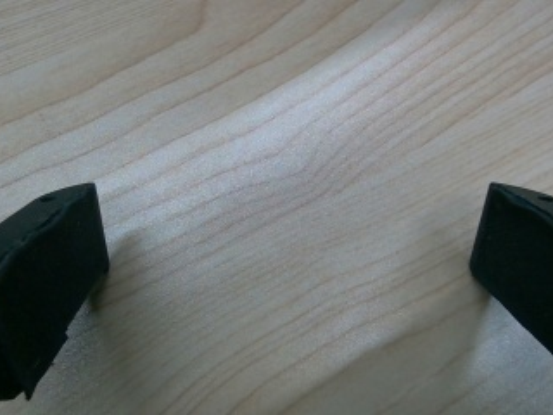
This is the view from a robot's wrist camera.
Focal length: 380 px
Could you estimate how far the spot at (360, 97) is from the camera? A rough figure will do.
about 0.12 m
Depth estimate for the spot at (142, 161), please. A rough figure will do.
about 0.11 m
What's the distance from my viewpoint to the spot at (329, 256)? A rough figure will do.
about 0.10 m
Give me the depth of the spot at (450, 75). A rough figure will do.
about 0.13 m
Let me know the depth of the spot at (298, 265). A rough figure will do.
about 0.10 m
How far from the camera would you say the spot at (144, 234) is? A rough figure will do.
about 0.10 m
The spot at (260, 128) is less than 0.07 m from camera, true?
no
